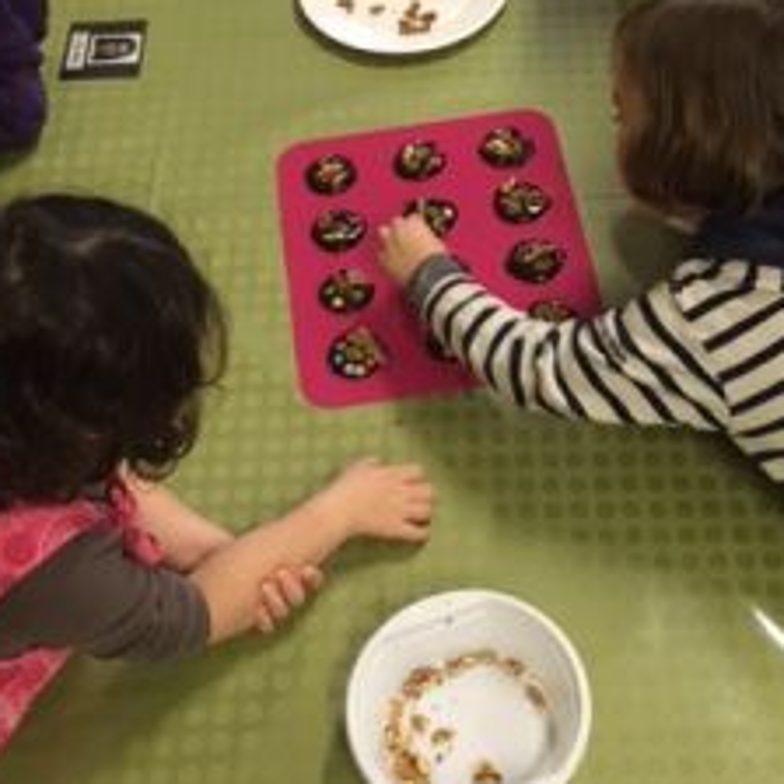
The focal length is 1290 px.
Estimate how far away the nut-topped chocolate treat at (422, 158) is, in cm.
149.2
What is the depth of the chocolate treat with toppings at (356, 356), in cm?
134.4
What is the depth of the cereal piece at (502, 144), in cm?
150.0
